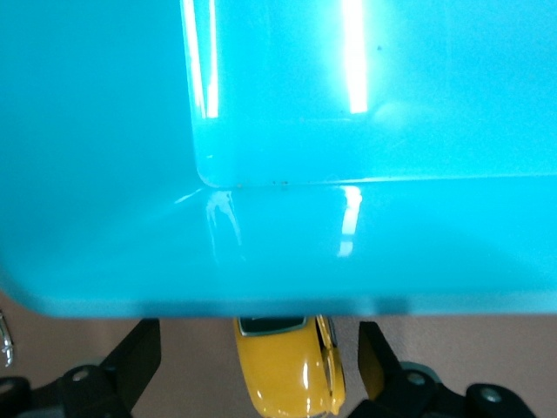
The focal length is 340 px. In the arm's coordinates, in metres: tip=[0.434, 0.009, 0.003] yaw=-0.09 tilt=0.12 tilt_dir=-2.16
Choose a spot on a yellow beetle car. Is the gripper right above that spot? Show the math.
Yellow beetle car: at (289, 354)
Where the gripper would land: (260, 340)
Gap right in the picture ≈ 0.016 m
Gap up in the picture ≈ 0.005 m (as if seen from straight overhead; perspective puts the point's pixel below the landing spot)
Picture right, in the arm's axes = (cos(yaw), sin(yaw)) = (cos(-0.09), sin(-0.09)) = (0.996, -0.090)
Picture up, in the arm's axes = (-sin(yaw), cos(yaw)) = (0.090, 0.996)
Move = gap right · picture right + gap up · picture up = 0.016 · (0.996, -0.090) + 0.005 · (0.090, 0.996) = (0.016, 0.004) m
Target = tip + move = (0.434, 0.009) + (0.016, 0.004) = (0.450, 0.013) m
Length of the move = √(0.016² + 0.004²) = 0.016 m
Lined up (within 0.02 m)? 0.016 < 0.02, so yes
